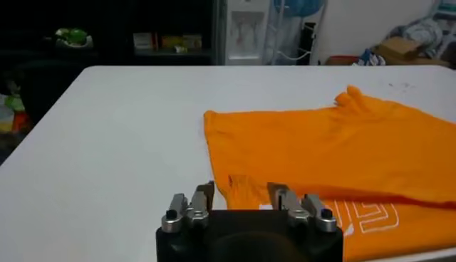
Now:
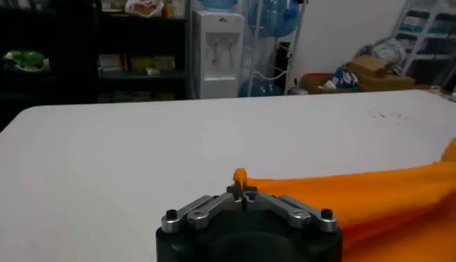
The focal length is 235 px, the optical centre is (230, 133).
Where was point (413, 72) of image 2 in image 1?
[449, 56]
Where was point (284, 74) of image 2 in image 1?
[308, 55]
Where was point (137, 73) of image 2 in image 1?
[167, 51]
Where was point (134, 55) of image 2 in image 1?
[164, 34]
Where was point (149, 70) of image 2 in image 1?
[177, 48]
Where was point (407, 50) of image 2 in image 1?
[444, 31]
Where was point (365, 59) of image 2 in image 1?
[395, 41]
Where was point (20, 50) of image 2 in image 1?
[67, 28]
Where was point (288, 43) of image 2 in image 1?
[314, 24]
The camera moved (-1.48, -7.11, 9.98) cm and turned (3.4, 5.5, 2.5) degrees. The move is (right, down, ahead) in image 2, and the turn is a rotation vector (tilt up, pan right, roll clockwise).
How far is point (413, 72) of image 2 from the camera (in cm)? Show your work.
Same point in image 1: (449, 56)
Lens distortion: small
With the camera's turn undone = (449, 56) rotated by (-3.4, -5.5, -2.5) degrees = (404, 68)
Parallax in x = 404 - 413 = -9 px, too small to triangulate
Depth ≈ 237.6 cm
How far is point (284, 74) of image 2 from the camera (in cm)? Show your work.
Same point in image 1: (308, 55)
Lens distortion: small
With the camera's turn undone = (308, 55) rotated by (-3.4, -5.5, -2.5) degrees = (280, 69)
Parallax in y = 69 - 74 = -5 px, too small to triangulate
Depth ≈ 191.6 cm
